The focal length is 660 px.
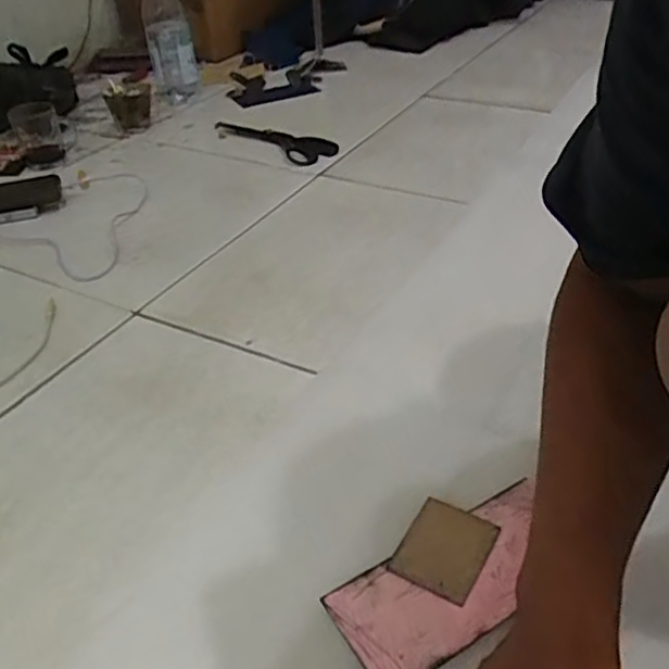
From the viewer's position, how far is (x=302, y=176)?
0.979 m

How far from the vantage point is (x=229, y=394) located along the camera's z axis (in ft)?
1.983

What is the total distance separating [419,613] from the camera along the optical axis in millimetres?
425

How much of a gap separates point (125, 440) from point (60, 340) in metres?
0.167

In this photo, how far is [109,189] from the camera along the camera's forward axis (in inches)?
36.68

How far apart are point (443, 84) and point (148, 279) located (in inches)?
31.90

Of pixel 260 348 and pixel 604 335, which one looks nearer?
pixel 604 335

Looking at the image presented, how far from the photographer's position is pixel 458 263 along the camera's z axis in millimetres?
759

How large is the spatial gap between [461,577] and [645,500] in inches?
5.33

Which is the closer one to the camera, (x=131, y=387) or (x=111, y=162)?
(x=131, y=387)

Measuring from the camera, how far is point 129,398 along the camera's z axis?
601 millimetres

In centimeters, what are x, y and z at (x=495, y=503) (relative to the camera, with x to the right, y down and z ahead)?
(12.1, 12.6, 49.1)

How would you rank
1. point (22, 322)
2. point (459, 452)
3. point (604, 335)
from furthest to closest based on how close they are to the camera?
point (22, 322), point (459, 452), point (604, 335)

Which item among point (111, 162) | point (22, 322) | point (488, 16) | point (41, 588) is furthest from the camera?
point (488, 16)

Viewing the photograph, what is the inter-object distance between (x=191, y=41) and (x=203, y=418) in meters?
0.949

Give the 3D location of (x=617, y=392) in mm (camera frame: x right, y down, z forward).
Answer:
(165, 34, 383)

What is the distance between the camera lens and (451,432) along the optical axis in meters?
0.546

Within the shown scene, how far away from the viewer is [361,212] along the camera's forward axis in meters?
0.909

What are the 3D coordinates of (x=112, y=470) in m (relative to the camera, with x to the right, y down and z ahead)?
(-0.182, 0.112, 0.538)

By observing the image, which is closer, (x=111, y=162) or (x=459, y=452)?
(x=459, y=452)

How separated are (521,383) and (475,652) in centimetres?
24.6

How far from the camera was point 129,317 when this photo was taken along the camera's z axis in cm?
71.3

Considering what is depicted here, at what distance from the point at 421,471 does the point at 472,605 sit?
4.38 inches
